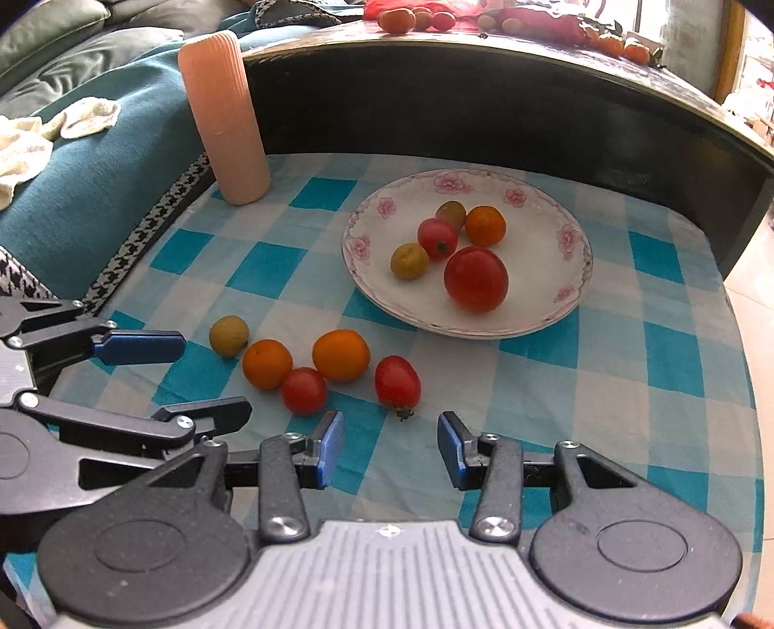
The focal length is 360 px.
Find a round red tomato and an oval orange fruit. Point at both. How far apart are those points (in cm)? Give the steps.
Round red tomato: at (474, 274), depth ≈ 21.4 cm
Oval orange fruit: at (339, 352), depth ≈ 20.7 cm
Difference across the image ≈ 9.3 cm
Depth difference = 21.4 - 20.7 = 0.7 cm
Distance = sqrt(difference across the image^2 + depth difference^2) = sqrt(9.3^2 + 0.7^2) = 9.3 cm
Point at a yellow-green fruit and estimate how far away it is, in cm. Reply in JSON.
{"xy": [230, 333], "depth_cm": 22.8}
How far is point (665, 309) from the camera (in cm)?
22.9
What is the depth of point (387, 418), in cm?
20.8
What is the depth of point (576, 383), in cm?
20.8
